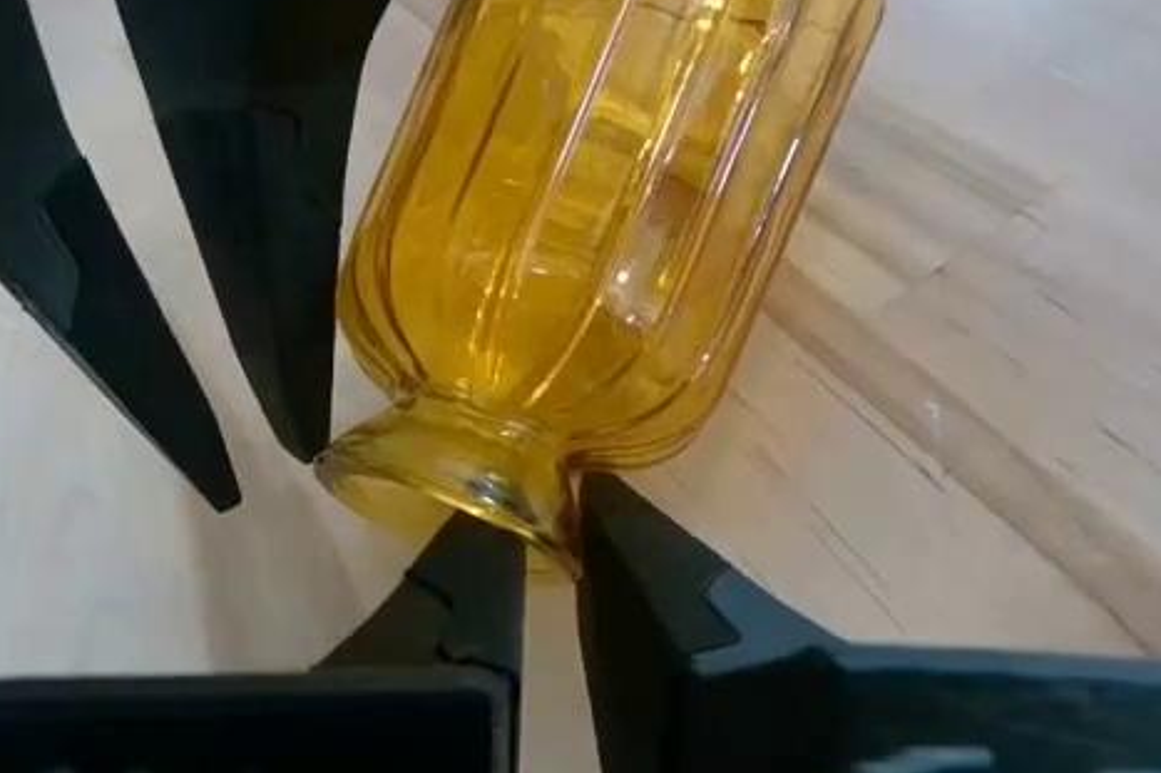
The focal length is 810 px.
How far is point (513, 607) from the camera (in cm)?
6.9
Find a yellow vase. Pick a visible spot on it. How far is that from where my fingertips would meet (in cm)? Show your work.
Where the fingertips would meet: pixel (546, 508), depth ≈ 10.9 cm
Yellow vase: pixel (647, 53), depth ≈ 10.7 cm
Ahead = object depth − fingertip depth = 10.7 − 10.9 = -0.2 cm
Right of the fingertips ≈ 1.3 cm
Down from the fingertips ≈ -6.0 cm
Straight-line distance = √(ahead² + right² + down²) = √((-0.2)² + 1.3² + (-6.0)²) = 6.1 cm
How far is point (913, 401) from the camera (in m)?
0.13
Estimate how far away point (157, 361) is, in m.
0.12
